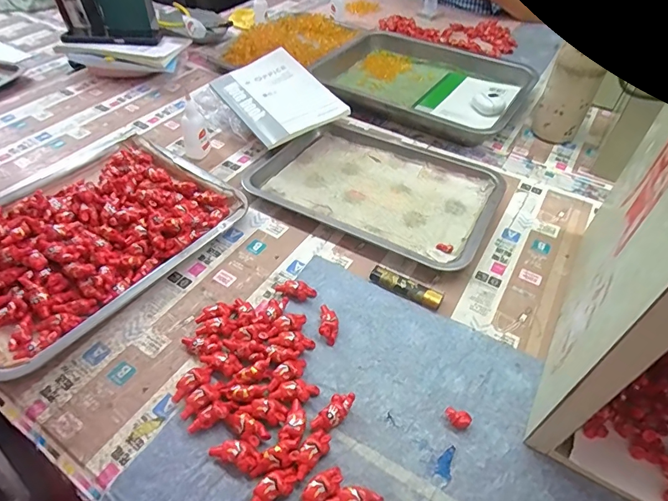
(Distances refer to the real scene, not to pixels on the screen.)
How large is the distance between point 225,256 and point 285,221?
0.286ft

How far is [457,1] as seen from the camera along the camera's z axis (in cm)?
99.9

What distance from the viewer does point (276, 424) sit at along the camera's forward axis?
0.349m

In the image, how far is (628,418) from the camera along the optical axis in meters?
0.339

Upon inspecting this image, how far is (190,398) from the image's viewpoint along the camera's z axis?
355mm

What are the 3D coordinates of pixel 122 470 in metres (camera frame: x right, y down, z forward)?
(-0.166, 0.172, 0.326)

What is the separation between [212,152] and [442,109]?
1.263 ft

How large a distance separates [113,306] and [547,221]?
51.4 centimetres

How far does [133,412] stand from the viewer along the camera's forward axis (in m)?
0.359

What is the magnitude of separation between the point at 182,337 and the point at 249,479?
0.150 metres

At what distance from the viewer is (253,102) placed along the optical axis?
0.628m

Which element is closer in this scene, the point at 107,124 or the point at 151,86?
the point at 107,124

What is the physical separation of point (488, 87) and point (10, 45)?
1141mm

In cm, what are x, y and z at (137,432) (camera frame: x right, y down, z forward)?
(-16.4, 15.2, 34.7)

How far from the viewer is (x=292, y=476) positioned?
31.5cm

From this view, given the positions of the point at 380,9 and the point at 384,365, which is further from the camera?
the point at 380,9

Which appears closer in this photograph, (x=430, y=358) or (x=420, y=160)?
(x=430, y=358)

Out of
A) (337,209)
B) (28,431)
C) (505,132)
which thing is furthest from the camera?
(505,132)

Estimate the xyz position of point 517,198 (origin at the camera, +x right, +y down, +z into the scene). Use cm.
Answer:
(24.8, -7.1, 56.3)

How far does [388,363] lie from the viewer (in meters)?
0.392

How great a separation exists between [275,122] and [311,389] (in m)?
0.393

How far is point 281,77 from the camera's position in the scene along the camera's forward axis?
0.667 metres

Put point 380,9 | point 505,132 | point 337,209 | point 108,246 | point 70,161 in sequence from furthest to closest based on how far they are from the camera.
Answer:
point 380,9
point 505,132
point 70,161
point 337,209
point 108,246
